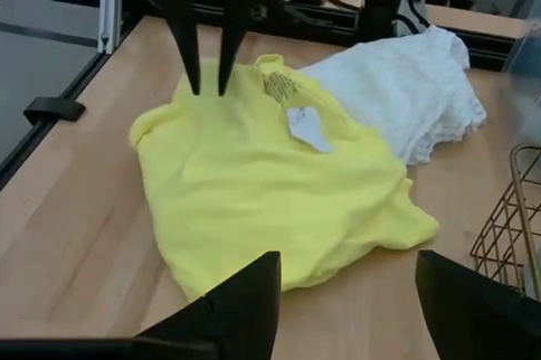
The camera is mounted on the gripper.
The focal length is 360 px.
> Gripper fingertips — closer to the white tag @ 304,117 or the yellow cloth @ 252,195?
The yellow cloth
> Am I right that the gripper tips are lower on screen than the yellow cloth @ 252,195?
Yes
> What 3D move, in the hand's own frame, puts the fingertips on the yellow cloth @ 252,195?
Left: 2.4 inches / down: 1.7 inches / forward: 7.2 inches
